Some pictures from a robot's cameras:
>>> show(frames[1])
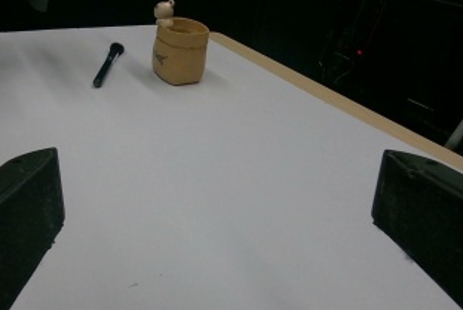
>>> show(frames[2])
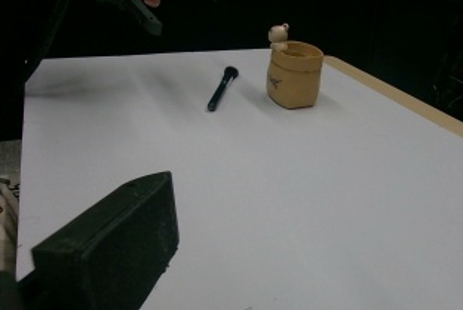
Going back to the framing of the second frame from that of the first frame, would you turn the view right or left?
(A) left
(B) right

A

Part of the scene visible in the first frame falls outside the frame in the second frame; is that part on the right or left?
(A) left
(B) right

B

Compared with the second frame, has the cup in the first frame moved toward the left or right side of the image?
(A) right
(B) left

B

